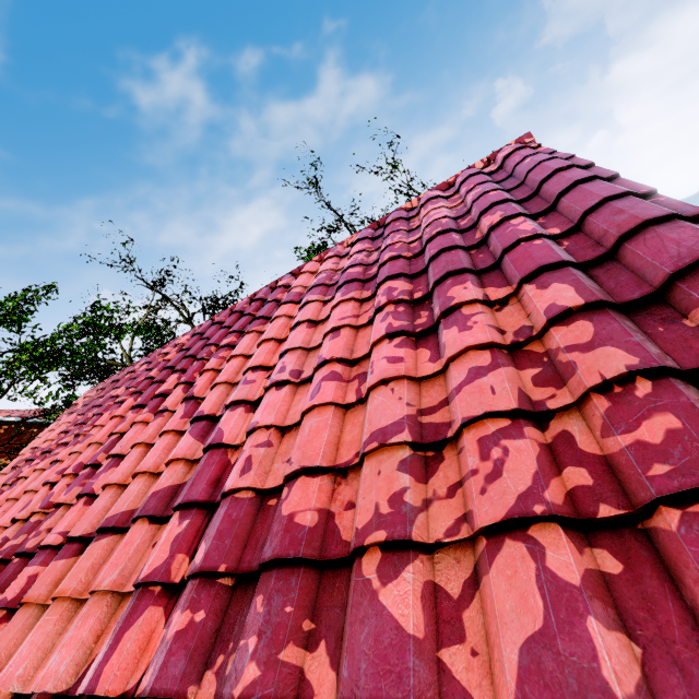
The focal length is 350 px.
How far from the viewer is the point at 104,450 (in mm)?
4363

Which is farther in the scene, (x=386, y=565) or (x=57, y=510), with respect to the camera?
(x=57, y=510)

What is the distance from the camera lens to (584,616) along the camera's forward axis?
98 centimetres

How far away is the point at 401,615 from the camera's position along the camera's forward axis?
4.03ft

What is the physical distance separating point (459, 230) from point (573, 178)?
100 cm

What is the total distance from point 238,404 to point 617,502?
2801 millimetres

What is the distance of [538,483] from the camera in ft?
4.25

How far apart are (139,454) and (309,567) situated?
9.60 ft

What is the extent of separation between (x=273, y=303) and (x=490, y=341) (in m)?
3.82

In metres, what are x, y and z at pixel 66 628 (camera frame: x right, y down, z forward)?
(-1.89, 1.87, 2.34)

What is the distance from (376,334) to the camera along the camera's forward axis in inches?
107

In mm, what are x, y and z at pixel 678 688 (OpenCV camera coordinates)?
(802, 826, 852)

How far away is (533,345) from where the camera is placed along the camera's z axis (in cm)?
193

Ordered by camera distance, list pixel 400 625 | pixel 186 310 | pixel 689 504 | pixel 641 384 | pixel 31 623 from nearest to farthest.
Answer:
pixel 689 504 → pixel 400 625 → pixel 641 384 → pixel 31 623 → pixel 186 310

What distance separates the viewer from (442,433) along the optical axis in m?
1.79

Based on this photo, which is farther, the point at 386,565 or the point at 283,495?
the point at 283,495

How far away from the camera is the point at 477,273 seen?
2.76m

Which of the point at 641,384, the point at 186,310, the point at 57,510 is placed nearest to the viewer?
the point at 641,384

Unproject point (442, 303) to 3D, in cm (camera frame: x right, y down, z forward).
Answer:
(68, -34, 253)

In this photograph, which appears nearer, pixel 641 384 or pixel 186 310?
pixel 641 384

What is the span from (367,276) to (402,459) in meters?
2.57

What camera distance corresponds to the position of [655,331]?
5.17 ft

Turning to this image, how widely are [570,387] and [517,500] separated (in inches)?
24.3
